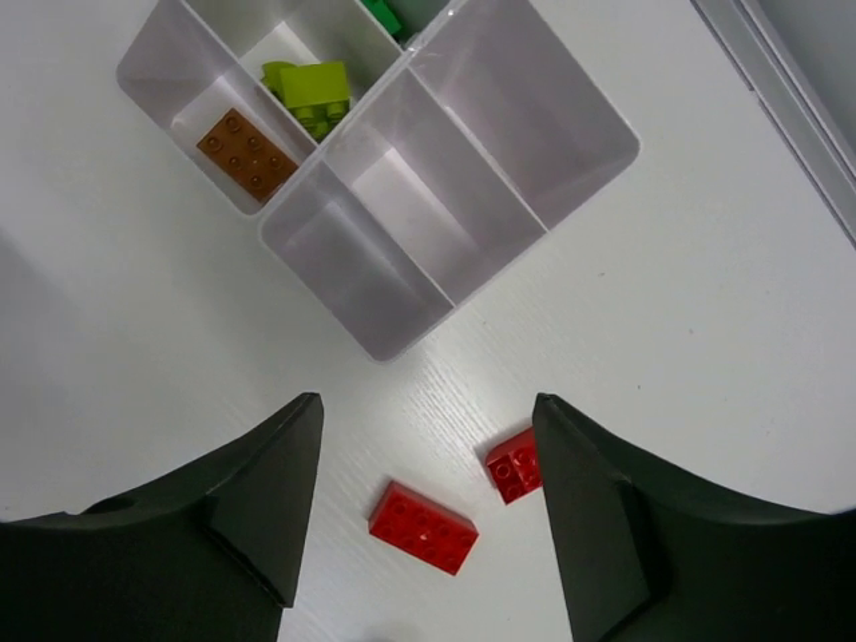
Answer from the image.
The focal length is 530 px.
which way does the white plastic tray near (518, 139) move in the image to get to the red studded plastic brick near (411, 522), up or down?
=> down
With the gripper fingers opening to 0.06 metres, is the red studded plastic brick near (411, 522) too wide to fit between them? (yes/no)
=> no
